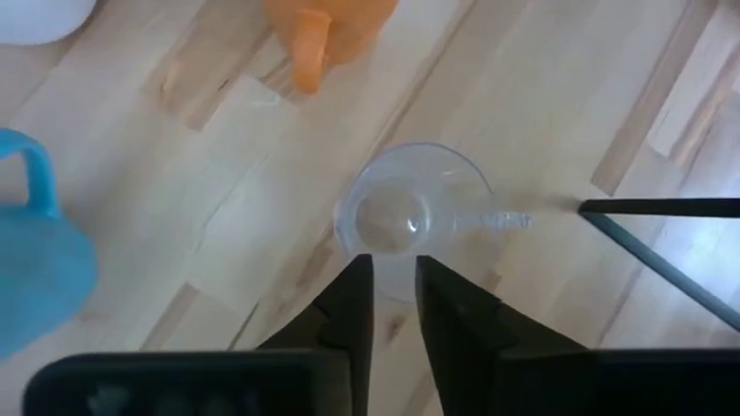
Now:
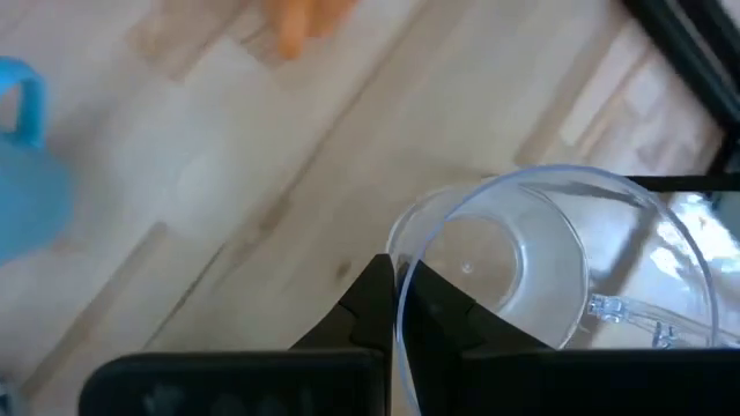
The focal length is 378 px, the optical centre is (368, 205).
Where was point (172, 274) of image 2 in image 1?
[203, 342]
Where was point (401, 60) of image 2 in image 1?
[445, 77]
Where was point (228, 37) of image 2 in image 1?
[247, 75]
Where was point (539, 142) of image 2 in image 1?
[622, 154]
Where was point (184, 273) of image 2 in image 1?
[215, 340]
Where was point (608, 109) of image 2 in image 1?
[710, 104]
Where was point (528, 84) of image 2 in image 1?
[602, 87]
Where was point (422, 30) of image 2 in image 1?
[466, 40]
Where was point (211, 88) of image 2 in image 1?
[233, 132]
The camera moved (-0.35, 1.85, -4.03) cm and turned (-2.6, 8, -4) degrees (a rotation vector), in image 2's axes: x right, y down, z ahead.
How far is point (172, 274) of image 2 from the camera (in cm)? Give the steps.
Same point in image 1: (203, 342)
Lens distortion: small
Without the rotation = (203, 342) rotated by (2.6, -8, 4) degrees = (129, 318)
Parallax in y = 318 − 274 = 44 px
Pixels from centre = 318 − 205 = 113 px
Depth = (focal length × move down − pixels from centre × move ahead) ÷ parallax = (378 × 1.85 − 113 × (-4.03)) ÷ 44 = (699.3 − (-455.39)) ÷ 44 = 1154.69 ÷ 44 = 26.2 cm
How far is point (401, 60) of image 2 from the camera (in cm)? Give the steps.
Same point in image 1: (445, 77)
Lens distortion: small
Without the rotation = (445, 77) rotated by (2.6, -8, 4) degrees = (401, 64)
Parallax in y = 64 − 60 = 4 px, too small to triangulate
Depth by eye ≈ 30.0 cm
